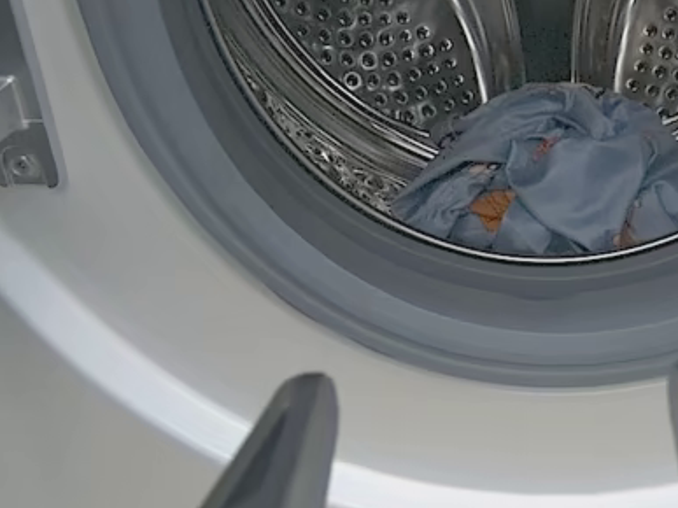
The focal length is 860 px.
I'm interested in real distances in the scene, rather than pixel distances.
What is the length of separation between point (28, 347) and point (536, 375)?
7.96 inches

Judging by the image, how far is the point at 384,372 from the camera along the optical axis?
1.209 ft

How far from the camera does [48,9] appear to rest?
11.78 inches

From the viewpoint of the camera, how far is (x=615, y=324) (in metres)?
0.341

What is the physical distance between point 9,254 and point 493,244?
21.1 cm

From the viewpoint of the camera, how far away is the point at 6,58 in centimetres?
30.6

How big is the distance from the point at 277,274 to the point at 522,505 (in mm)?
158

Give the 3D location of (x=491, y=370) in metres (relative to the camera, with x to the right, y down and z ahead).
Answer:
(0.064, 0.050, 0.359)

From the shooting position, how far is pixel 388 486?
1.290 feet

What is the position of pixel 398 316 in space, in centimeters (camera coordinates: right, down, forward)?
(2.4, 2.7, 35.2)

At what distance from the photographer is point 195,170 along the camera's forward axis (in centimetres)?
32.6

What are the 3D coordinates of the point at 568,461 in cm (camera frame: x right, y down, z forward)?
(10.2, 9.5, 37.9)

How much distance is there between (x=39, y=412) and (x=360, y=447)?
133mm

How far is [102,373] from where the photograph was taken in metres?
0.363

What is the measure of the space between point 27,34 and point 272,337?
14.6 centimetres

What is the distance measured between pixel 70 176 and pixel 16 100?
3.4cm

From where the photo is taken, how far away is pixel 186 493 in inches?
15.32

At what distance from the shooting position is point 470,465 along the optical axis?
0.388m
